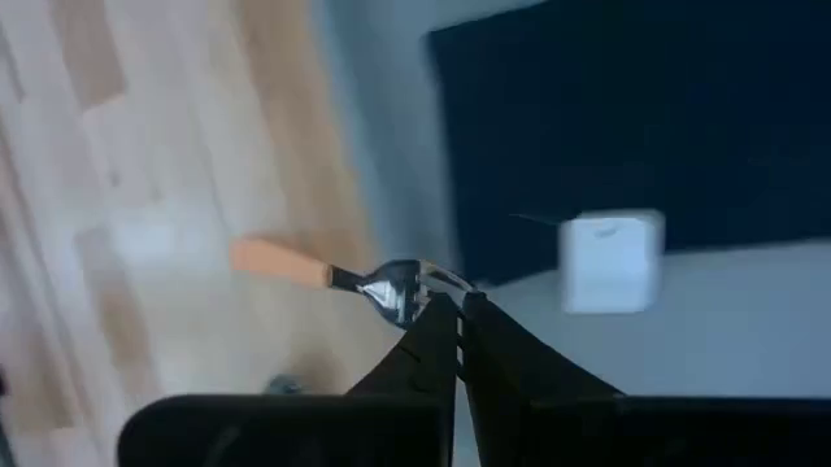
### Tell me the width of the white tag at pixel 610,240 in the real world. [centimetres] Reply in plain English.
To grasp the white tag at pixel 610,240, the gripper must open about 4.0 centimetres.

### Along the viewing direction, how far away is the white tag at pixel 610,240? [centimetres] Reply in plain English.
The white tag at pixel 610,240 has a depth from the camera of 17.7 centimetres.

